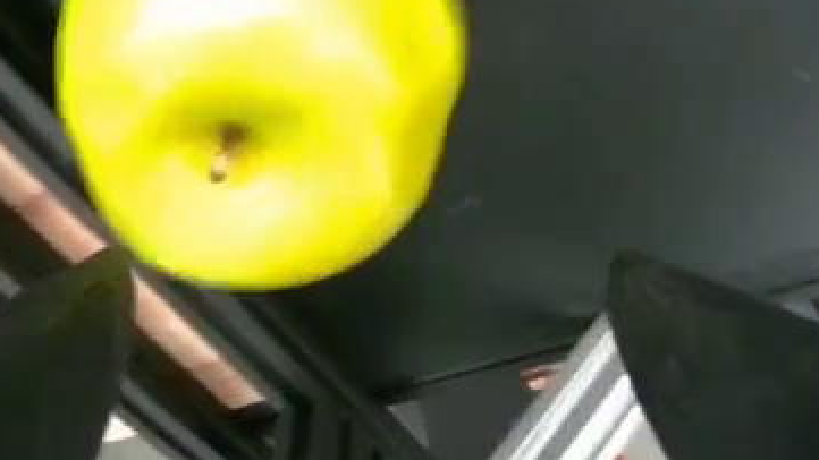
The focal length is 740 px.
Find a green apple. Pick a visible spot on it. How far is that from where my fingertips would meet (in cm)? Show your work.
Where the fingertips would meet: at (376, 280), depth: about 11.0 cm
Green apple: at (259, 44), depth: about 10.7 cm
Forward = object depth - fingertip depth = 10.7 - 11.0 = -0.3 cm
Right of the fingertips: about -1.7 cm
Down from the fingertips: about -3.5 cm
Distance = sqrt(forward^2 + right^2 + down^2) = sqrt((-0.3)^2 + (-1.7)^2 + (-3.5)^2) = 3.9 cm
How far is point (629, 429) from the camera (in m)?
0.196
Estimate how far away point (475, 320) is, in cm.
23.8
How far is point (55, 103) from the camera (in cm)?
18.2
